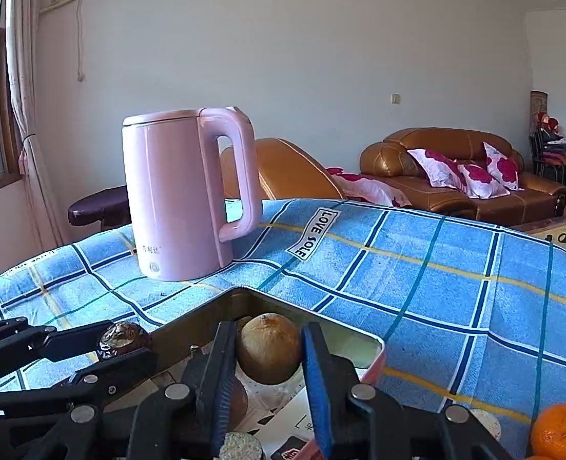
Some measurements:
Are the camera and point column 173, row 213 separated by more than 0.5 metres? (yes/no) no
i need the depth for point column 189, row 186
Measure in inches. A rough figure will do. It's roughly 14 inches from the lens.
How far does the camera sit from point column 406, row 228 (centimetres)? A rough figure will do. That's 38 centimetres.
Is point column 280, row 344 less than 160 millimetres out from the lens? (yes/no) yes
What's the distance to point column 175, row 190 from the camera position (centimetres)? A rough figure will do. Close to 36 centimetres.
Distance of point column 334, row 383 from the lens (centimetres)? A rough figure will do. I'd say 8 centimetres.
